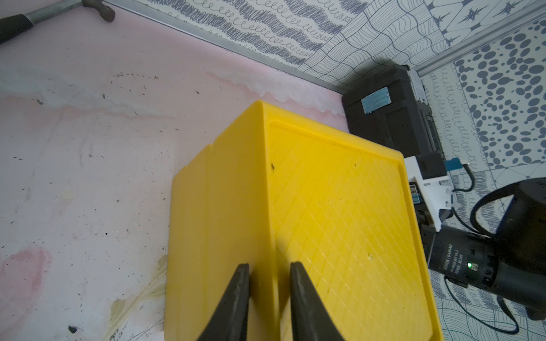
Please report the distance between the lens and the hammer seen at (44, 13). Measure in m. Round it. 0.23
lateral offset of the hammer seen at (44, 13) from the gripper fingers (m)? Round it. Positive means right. -0.27
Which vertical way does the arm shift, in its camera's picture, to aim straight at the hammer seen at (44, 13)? up
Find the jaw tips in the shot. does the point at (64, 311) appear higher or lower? lower
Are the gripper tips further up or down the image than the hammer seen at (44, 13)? down
